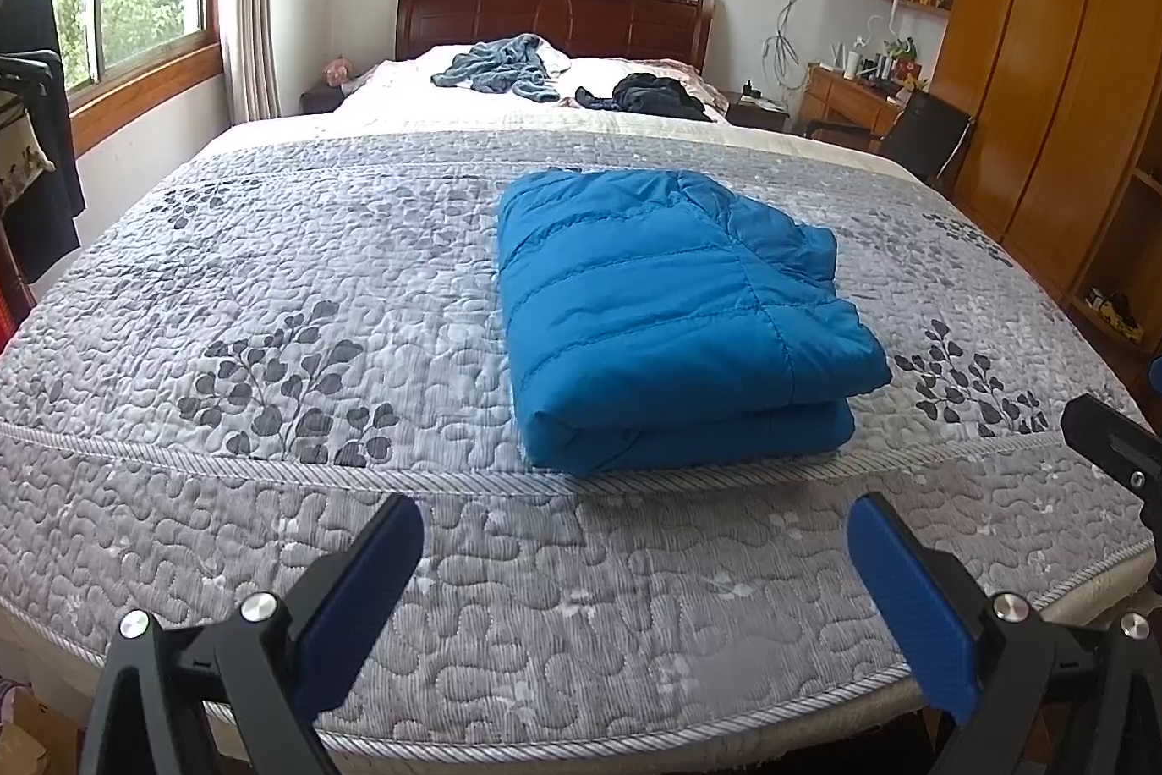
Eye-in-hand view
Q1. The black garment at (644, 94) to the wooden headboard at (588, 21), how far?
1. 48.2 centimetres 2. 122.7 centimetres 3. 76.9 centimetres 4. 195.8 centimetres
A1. 4

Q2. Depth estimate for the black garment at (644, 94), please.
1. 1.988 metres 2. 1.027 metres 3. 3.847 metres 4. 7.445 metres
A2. 2

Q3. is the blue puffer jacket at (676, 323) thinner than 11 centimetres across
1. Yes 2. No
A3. 2

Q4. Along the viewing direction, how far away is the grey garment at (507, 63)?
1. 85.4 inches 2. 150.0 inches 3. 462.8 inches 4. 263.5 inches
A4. 1

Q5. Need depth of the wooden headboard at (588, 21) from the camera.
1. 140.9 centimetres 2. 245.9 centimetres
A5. 2

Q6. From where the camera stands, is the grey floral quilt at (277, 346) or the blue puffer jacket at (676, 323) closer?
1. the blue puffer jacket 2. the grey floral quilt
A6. 1

